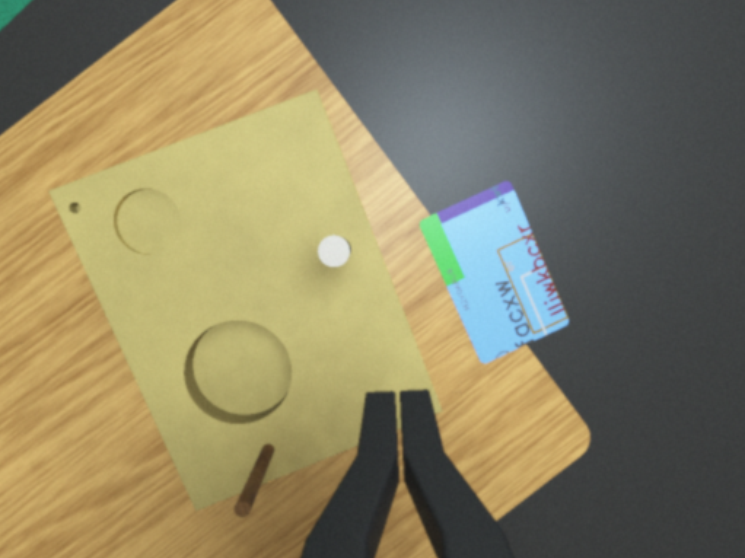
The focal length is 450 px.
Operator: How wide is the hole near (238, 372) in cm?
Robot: 5.3
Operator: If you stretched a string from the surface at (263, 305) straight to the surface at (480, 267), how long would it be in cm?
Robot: 11.5
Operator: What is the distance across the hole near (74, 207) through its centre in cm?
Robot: 0.5
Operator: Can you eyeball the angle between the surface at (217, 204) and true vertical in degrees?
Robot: 90
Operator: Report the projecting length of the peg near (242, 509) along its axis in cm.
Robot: 5.1
